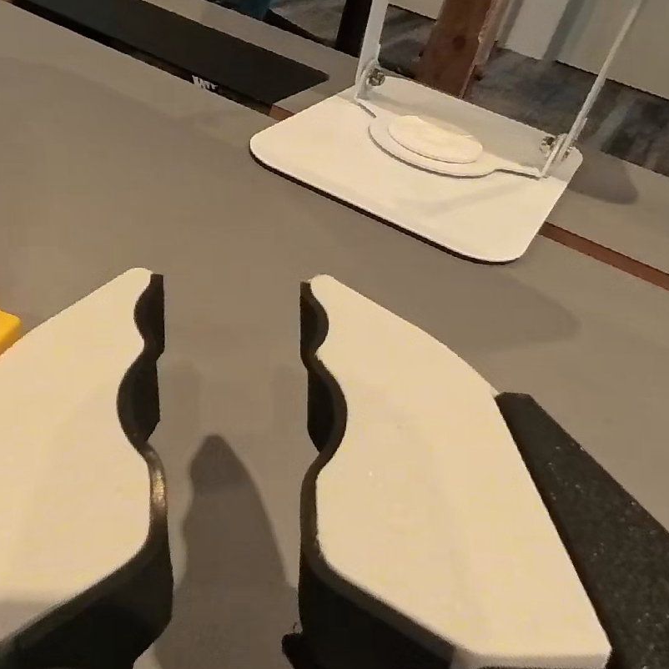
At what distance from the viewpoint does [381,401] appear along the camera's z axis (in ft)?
0.307

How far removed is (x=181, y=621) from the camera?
16.9 centimetres

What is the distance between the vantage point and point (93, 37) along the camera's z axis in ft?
1.617

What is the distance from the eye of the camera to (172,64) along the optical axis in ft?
1.547

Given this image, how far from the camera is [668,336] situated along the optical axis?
13.71 inches

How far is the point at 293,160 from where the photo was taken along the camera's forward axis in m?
0.386

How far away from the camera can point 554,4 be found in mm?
3404
